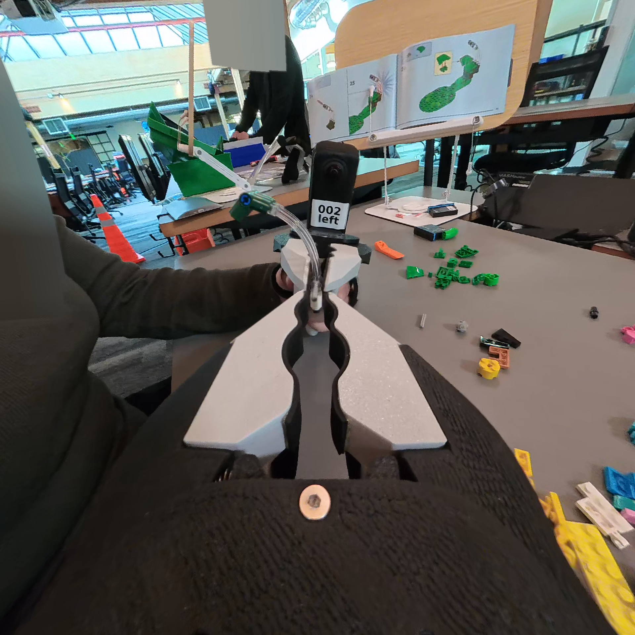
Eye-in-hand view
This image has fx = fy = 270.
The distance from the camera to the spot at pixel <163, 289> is 33 cm.
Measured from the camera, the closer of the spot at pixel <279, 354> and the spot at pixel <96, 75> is the spot at pixel <279, 354>.
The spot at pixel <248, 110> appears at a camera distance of 171 cm.
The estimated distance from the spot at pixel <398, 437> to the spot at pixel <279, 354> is 5 cm.
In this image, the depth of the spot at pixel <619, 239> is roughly 38 cm.
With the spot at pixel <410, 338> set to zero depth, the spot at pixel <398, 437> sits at -23 cm.
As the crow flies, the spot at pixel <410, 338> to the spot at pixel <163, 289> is 30 cm.
